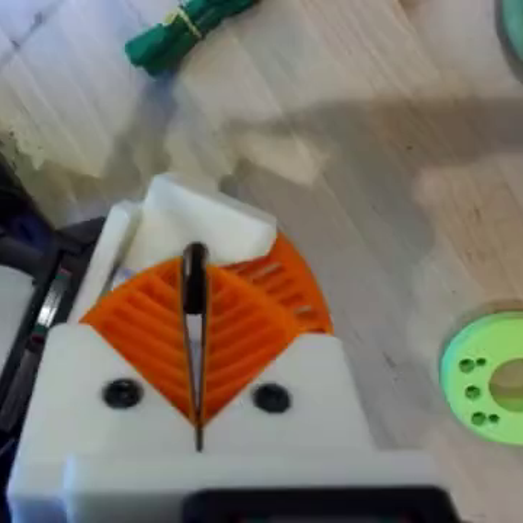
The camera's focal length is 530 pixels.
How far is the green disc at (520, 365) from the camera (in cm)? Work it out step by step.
Physical size ≈ 8.9 cm
Edges: (520, 311), (520, 443)
Size in the image = 443 - 311 = 132 px
Distance = focal length × physical size / size in the image = 530 × 8.9 / 132 = 35.7 cm
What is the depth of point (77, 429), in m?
0.13
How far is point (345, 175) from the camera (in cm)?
35.4
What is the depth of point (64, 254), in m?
0.21
